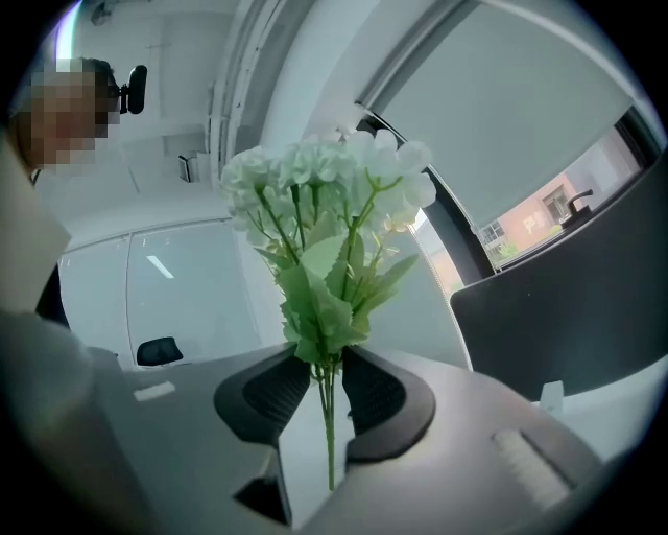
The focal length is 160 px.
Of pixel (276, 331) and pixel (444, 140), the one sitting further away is pixel (276, 331).
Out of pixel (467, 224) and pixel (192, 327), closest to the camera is pixel (467, 224).
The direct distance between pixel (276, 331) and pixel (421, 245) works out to 1331 mm.
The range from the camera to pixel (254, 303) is 1326 mm.
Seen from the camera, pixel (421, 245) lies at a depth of 434 mm.
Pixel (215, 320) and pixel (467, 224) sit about 1702 mm from each other.
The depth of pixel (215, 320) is 1133 mm.
